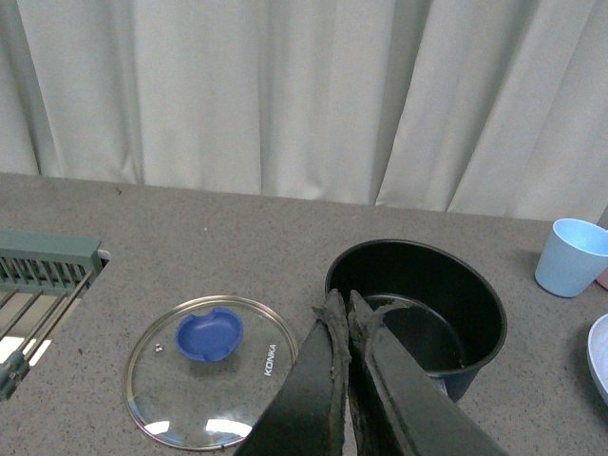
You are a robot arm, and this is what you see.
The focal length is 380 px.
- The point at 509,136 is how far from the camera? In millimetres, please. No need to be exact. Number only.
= 555
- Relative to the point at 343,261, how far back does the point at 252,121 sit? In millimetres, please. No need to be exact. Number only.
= 174
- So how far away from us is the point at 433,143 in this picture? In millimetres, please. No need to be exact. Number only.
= 576
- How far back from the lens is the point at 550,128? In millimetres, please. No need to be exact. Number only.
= 567
